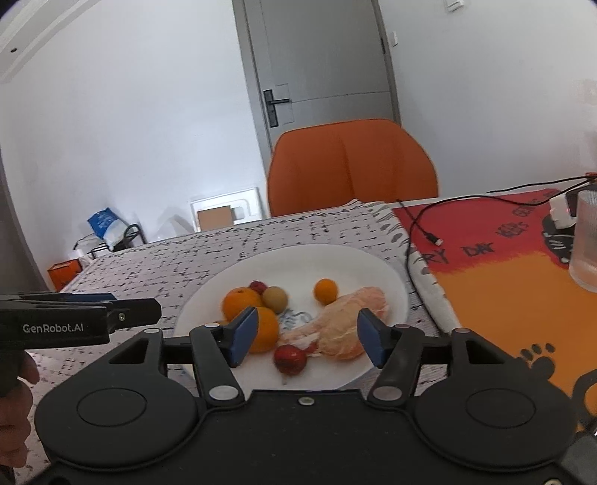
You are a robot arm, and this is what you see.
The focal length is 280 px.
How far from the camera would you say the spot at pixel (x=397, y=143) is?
Approx. 729 millimeters.
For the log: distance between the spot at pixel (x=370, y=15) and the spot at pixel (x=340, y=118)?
Approx. 742 millimeters.
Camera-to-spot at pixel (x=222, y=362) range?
Approx. 70 millimeters.
